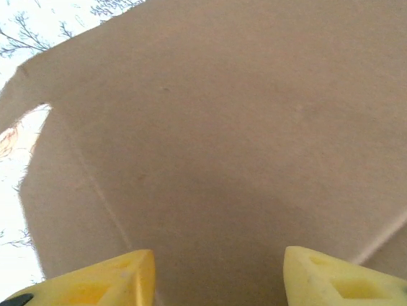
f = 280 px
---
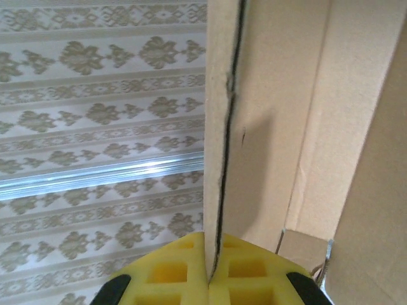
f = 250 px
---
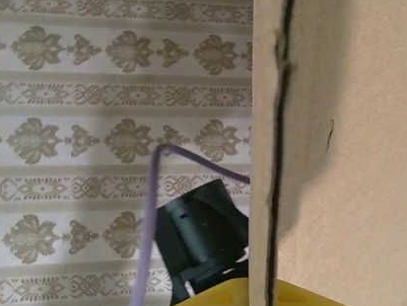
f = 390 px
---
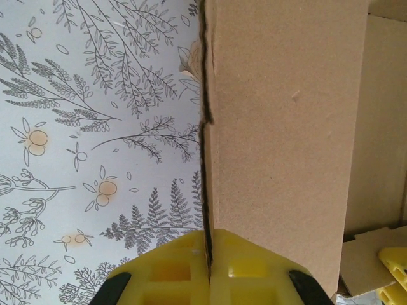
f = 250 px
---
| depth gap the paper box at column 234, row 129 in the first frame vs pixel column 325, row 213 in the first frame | 3 centimeters |
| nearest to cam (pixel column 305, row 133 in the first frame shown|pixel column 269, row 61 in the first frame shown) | Pixel column 305, row 133 in the first frame shown |
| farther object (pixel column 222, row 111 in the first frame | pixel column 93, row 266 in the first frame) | Pixel column 222, row 111 in the first frame |
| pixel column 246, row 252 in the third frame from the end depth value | 7 centimeters |
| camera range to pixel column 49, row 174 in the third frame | 59 centimeters |
